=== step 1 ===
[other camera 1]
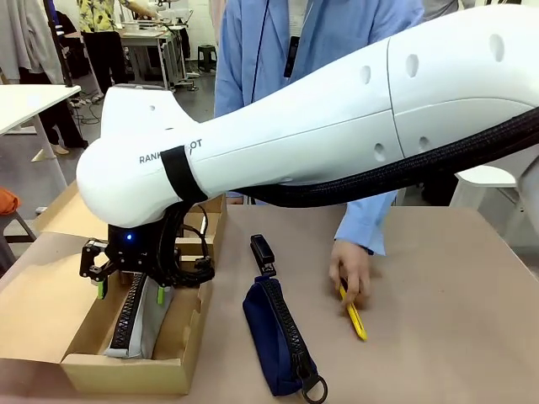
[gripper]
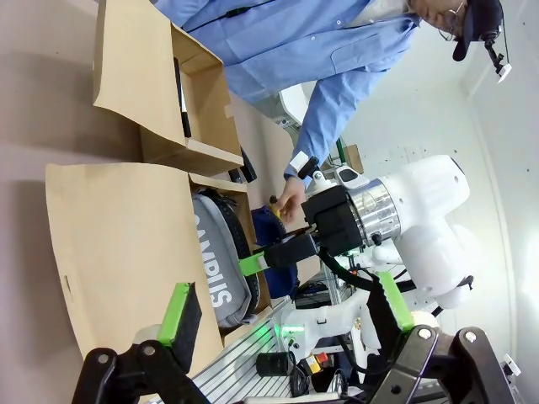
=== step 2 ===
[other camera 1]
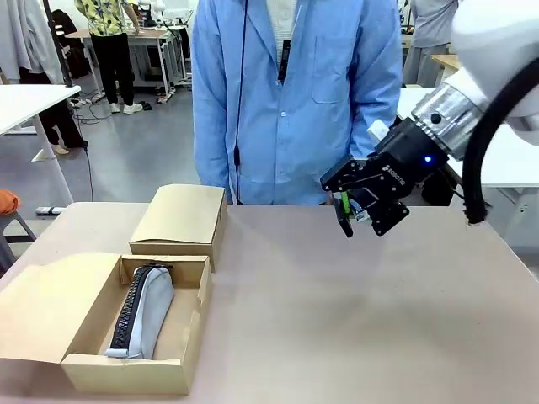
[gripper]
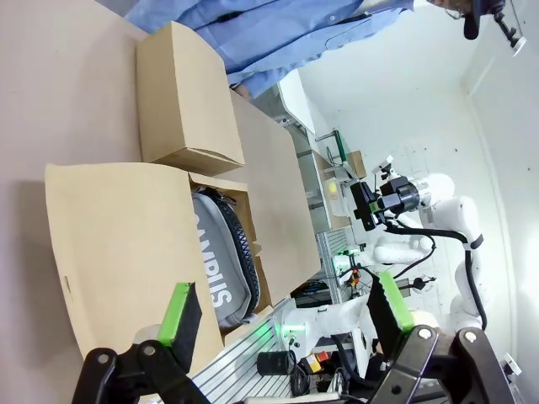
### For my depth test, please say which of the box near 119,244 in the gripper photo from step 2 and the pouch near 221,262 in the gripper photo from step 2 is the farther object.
The pouch.

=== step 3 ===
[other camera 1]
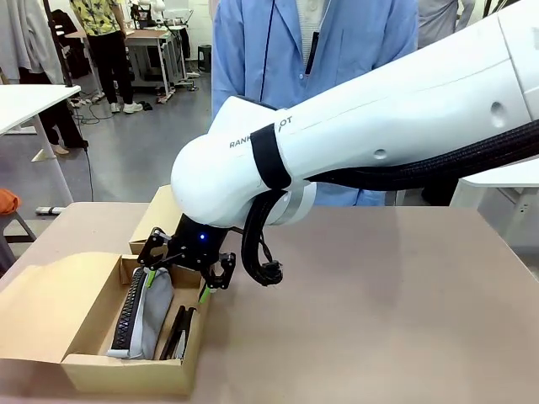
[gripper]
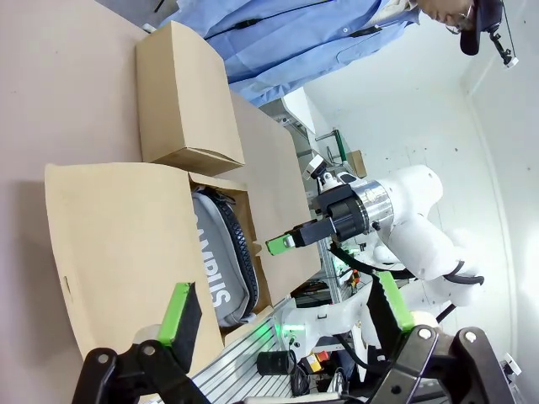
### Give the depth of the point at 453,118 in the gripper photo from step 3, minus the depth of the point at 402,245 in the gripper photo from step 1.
98 inches.

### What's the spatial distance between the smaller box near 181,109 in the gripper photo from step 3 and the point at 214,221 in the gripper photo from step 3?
7 inches.

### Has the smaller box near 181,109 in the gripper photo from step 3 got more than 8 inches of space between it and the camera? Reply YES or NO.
YES.

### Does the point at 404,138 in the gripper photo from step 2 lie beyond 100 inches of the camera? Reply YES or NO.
YES.

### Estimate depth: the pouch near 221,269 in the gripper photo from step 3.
18 inches.

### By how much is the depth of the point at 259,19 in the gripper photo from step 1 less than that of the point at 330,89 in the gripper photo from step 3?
88 inches.

